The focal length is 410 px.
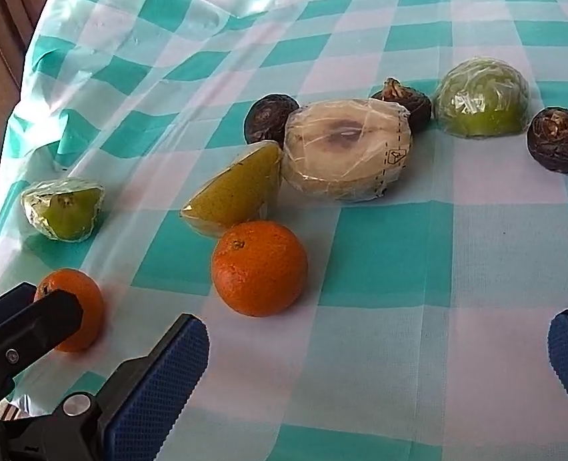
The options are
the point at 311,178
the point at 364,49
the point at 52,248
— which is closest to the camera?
the point at 311,178

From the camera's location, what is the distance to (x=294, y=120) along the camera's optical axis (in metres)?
0.20

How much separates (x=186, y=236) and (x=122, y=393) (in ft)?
0.51

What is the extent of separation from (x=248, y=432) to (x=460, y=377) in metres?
0.08

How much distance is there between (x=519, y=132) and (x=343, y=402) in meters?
0.17

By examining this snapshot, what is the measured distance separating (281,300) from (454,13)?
318 mm

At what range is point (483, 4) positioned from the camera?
319 mm

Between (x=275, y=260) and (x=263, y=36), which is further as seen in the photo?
(x=263, y=36)

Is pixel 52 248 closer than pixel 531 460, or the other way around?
pixel 531 460

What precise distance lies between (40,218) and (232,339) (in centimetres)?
14.8

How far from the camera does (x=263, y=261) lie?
0.16 metres

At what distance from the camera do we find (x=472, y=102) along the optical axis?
0.618 feet

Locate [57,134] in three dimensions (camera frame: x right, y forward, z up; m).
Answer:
(-0.240, 0.372, 0.091)

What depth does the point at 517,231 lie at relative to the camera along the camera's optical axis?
15.8cm

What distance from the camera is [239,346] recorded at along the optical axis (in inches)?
6.75

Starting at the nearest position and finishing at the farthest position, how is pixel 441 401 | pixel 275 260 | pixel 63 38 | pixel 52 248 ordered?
pixel 441 401 < pixel 275 260 < pixel 52 248 < pixel 63 38

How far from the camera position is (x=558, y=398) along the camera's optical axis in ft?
0.35

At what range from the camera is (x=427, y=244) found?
17.1 centimetres

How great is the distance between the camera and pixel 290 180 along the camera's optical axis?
0.624 feet

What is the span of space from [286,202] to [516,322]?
0.429ft

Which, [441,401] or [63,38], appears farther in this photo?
[63,38]

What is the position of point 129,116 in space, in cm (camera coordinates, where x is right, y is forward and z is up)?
(-14.5, 34.8, 9.9)

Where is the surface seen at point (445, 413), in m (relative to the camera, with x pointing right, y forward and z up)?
(0.051, 0.122, -0.063)
